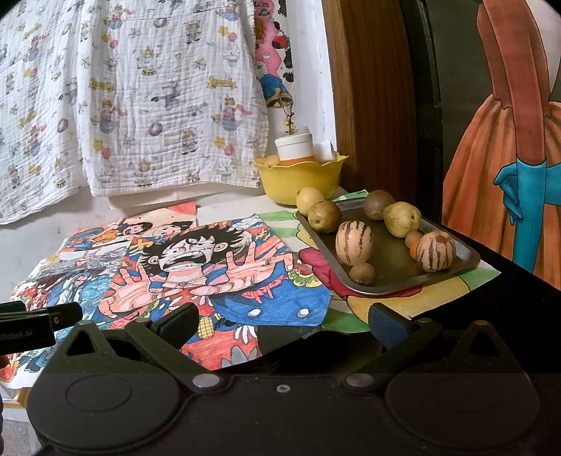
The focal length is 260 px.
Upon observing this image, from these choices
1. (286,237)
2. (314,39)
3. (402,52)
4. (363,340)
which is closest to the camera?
(363,340)

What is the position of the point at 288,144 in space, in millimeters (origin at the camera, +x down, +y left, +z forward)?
(-201, -10, 514)

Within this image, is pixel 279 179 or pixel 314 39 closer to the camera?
pixel 279 179

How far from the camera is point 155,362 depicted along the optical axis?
0.199ft

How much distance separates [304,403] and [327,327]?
0.162 metres

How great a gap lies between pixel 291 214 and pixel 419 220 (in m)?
0.258

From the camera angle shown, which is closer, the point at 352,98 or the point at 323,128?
the point at 352,98

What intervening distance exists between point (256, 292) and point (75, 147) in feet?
1.972

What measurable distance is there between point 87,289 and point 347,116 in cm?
62.4

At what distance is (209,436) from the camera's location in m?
0.037

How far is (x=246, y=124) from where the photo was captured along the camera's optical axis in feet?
1.882

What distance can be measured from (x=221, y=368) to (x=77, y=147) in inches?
25.33

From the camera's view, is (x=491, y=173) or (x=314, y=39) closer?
(x=491, y=173)

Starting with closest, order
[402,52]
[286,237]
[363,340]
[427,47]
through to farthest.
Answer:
[363,340]
[286,237]
[427,47]
[402,52]

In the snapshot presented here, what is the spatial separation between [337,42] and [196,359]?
0.671 meters

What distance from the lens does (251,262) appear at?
342mm

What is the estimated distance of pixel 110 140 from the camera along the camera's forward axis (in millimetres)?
476

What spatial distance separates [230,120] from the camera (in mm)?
563

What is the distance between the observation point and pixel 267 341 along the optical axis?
200 millimetres

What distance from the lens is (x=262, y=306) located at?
247 mm

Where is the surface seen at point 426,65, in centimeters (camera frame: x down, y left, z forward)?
(-45.1, -36.5, 48.0)

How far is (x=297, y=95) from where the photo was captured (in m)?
0.615

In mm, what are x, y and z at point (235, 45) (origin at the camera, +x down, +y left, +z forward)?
(-463, 113, 483)
